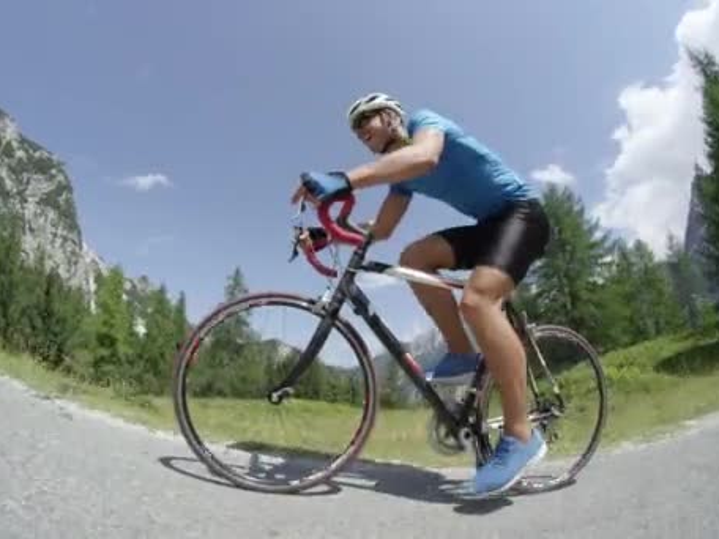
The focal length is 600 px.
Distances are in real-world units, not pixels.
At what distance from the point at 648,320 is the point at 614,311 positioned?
21295 mm

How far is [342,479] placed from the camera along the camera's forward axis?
11.8ft

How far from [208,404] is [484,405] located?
5.61ft

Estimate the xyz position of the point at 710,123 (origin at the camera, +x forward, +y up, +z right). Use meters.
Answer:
(31.26, 7.50, 18.01)

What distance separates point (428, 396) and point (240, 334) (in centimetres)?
123

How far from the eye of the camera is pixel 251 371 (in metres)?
3.70

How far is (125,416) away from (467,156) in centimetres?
334

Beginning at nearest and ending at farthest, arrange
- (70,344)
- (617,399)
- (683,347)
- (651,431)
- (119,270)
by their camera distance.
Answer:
(651,431) < (617,399) < (683,347) < (70,344) < (119,270)

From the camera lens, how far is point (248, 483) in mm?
3034

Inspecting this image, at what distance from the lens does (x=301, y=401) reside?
3870 mm

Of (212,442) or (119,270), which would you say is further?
(119,270)

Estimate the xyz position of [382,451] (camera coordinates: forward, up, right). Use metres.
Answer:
(5.41, -1.63, 0.20)

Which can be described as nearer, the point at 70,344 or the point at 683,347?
the point at 683,347

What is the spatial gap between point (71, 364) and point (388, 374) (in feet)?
21.4

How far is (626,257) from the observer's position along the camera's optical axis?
64587 millimetres

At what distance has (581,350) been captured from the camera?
4.55 metres

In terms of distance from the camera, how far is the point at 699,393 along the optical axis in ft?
57.3

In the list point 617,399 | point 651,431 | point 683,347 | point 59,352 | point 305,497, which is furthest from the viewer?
point 683,347

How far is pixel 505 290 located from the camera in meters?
3.51

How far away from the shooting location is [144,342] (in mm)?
59635

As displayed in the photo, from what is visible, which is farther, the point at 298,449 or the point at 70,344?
the point at 70,344

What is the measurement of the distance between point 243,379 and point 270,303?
0.47 metres

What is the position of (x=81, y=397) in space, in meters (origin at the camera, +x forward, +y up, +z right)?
(5.15, -1.11, -2.40)
